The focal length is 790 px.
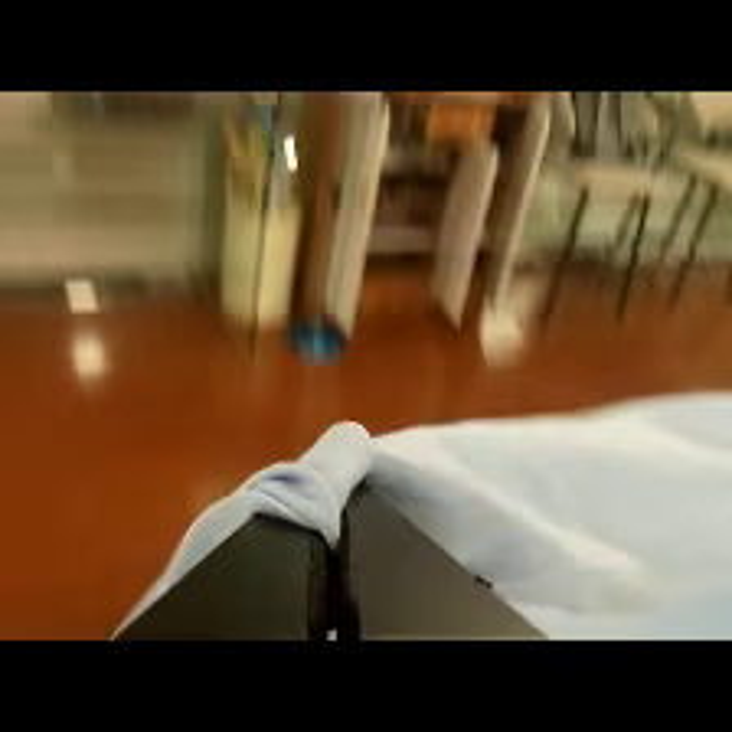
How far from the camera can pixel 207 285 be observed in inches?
67.59

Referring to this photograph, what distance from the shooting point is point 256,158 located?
5.102 feet

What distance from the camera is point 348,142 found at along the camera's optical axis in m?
1.538

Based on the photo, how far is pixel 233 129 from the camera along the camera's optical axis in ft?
4.997

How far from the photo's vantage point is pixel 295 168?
155.7 centimetres

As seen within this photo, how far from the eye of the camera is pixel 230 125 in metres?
1.519

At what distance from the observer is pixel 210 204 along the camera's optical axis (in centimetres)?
161.7

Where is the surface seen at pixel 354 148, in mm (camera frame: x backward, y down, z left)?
(-1547, -454, -27)

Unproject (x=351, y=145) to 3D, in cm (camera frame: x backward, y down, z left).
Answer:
(-154.3, -45.9, -2.0)

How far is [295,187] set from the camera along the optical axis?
5.180 ft

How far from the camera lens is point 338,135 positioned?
153.0 cm

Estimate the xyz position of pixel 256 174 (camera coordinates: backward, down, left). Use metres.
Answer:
(-1.568, -0.407, 0.169)
